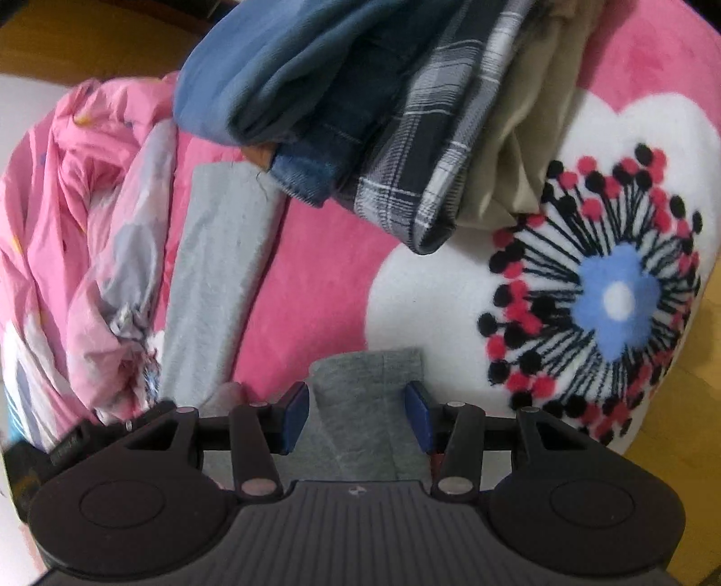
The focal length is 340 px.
**Question:** What depth does the camera see point (120, 298) at in cm? Return JSON.
**Answer:** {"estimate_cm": 47}

**Question:** Point (442, 413) is how far from the camera in cm? Return JSON.
**Answer:** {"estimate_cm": 10}

**Question:** Work out how far point (417, 48) is from the camera's viewpoint. Report lengths in cm. Return JSON.
**Answer:** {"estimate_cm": 11}

**Question:** Guess how far point (263, 373) is from the lens. Report lengths in cm. Return JSON.
**Answer:** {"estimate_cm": 27}

**Question:** How far off is point (199, 143) from whoever took this picture in cm? Return JSON.
**Answer:** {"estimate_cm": 48}

**Question:** Camera distance of point (307, 191) in cm? Return JSON.
**Answer:** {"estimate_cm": 14}

**Question:** Distance of point (185, 286) from the lens in cm? Return JSON.
**Answer:** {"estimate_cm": 39}

